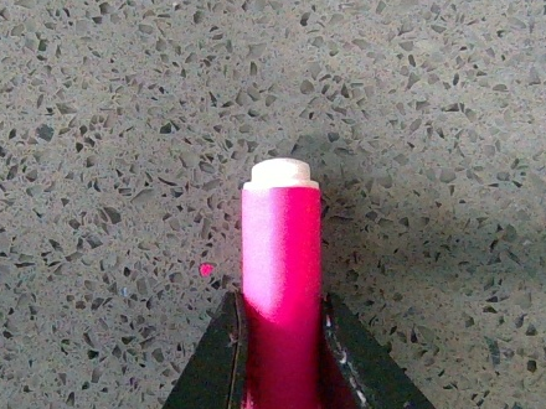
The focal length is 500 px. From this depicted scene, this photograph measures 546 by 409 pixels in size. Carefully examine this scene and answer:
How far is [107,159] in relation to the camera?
0.105m

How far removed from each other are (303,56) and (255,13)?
1.4cm

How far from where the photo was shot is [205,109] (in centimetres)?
10.6

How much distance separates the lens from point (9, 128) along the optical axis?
0.343 ft

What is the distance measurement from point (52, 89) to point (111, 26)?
19mm

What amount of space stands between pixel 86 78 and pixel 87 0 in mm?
18

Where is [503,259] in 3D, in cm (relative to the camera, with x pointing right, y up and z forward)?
(4.8, -1.1, 10.7)

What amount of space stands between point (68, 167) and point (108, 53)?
2.7 centimetres

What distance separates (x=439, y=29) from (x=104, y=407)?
0.355 feet

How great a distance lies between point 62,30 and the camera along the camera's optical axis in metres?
0.105

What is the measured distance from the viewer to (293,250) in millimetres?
89

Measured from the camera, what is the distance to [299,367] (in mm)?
88

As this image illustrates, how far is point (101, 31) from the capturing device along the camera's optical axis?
10.6cm

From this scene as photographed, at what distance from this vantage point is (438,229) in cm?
10.7

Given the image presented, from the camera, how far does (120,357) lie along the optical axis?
0.340ft

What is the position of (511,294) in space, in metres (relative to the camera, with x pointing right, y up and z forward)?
(0.049, -0.019, 0.107)

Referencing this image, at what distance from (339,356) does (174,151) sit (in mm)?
54

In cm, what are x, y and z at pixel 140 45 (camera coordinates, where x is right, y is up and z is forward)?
(-2.9, 3.5, 10.6)
